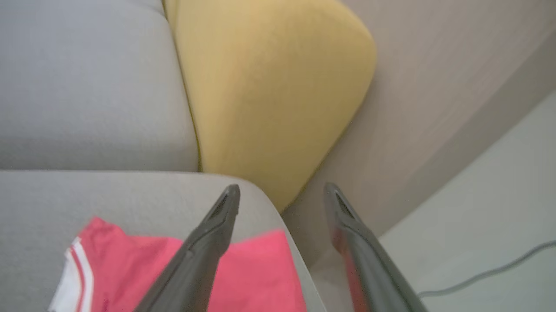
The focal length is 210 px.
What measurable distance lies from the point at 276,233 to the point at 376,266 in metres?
0.27

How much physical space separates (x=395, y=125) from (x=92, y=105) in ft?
2.02

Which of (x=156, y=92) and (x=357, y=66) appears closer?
(x=357, y=66)

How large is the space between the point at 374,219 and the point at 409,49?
1.250 ft

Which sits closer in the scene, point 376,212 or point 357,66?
point 357,66

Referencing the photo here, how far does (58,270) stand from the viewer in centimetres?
18.7

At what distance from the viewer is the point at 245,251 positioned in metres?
0.26

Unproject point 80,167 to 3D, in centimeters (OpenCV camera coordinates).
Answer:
(-34.1, -1.1, 35.7)

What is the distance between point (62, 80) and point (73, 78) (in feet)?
0.07

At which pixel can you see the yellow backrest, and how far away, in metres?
(269, 95), 0.389 metres

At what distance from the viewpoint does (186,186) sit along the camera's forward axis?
344mm

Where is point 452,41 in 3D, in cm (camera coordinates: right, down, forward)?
(31.0, -23.5, 36.5)

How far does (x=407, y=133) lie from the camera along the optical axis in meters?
0.44

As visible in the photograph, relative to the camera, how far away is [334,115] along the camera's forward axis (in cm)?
47.0

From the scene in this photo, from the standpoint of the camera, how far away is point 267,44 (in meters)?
0.35

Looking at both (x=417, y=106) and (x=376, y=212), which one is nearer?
(x=417, y=106)

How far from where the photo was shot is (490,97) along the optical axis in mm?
323

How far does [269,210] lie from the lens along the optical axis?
0.38 meters
